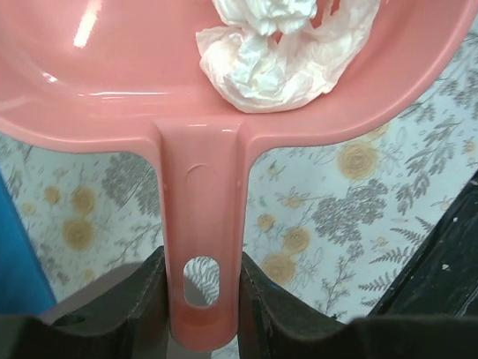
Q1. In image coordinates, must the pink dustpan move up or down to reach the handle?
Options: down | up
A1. down

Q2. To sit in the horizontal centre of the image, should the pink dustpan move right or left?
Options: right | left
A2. right

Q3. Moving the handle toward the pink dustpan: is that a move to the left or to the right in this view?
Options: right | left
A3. left

